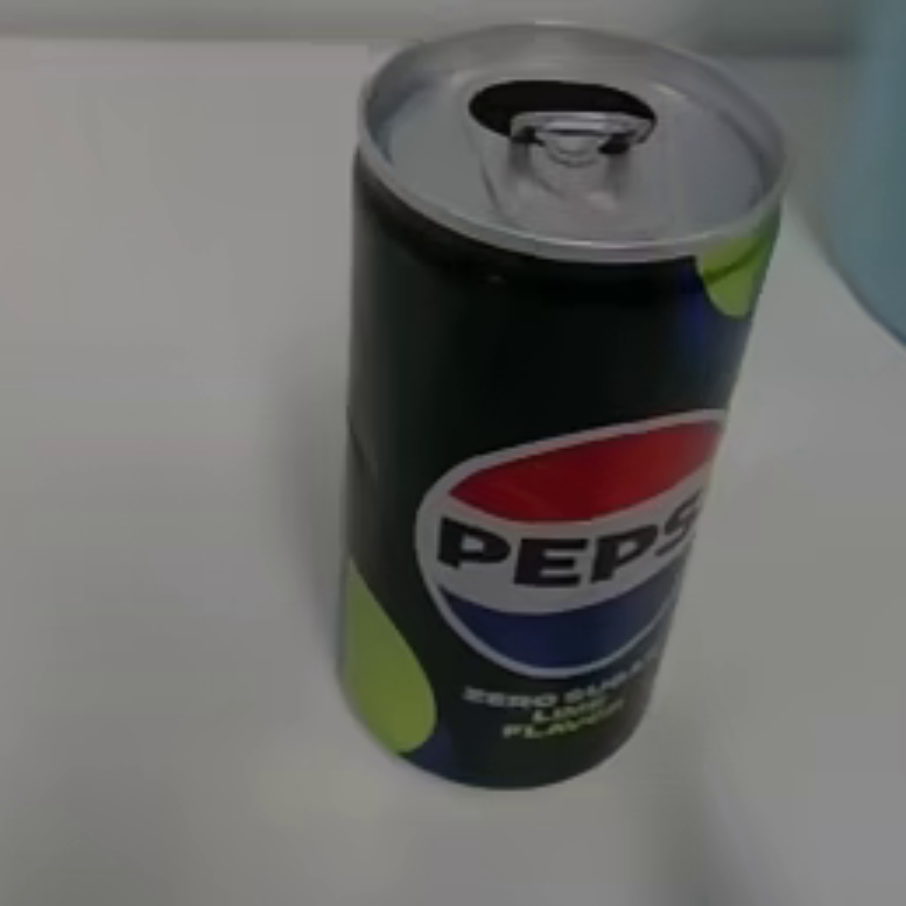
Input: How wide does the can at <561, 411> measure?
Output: 4.9 cm
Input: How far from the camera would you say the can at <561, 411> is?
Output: 15.9 cm
